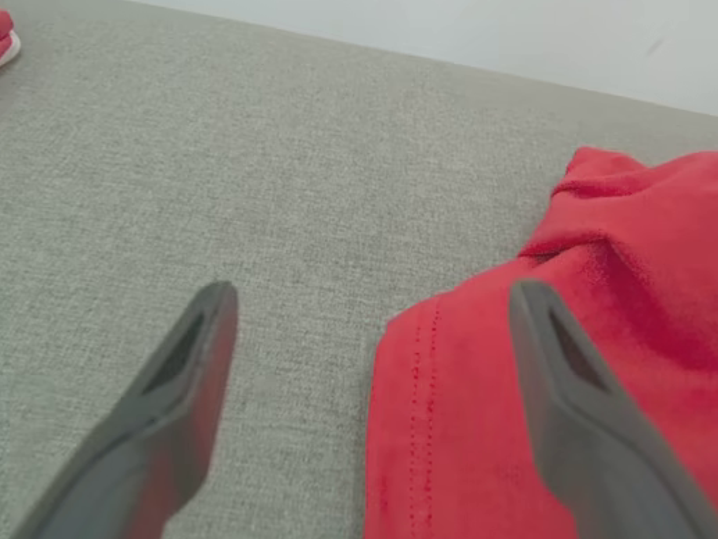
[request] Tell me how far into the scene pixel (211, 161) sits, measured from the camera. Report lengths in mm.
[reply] 294 mm
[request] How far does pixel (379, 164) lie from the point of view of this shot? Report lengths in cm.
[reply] 31.3 cm
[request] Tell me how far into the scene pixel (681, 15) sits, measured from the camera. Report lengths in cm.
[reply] 61.0 cm
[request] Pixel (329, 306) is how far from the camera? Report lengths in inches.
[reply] 9.3 in
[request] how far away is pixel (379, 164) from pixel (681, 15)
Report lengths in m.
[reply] 0.454 m
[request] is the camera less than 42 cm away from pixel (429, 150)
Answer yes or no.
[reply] yes
